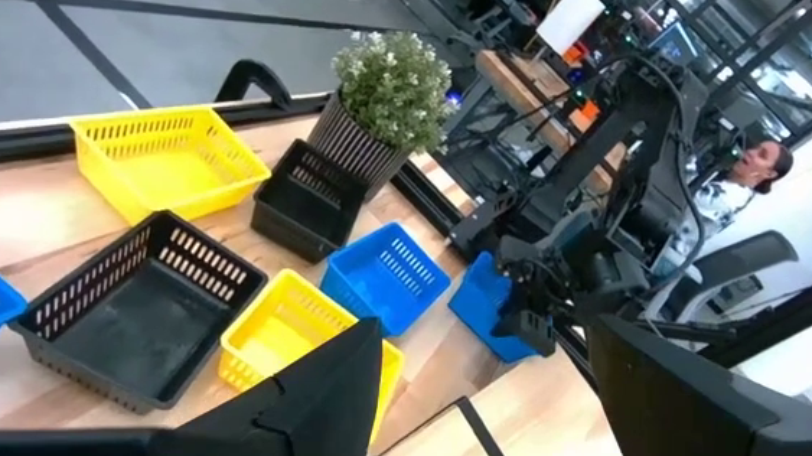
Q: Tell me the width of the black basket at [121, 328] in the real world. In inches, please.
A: around 4.7 inches
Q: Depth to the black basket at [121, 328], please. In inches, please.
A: around 15.0 inches
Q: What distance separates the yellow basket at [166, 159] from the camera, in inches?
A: around 20.3 inches
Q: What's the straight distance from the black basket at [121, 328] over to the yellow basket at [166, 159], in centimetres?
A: around 21.8 centimetres
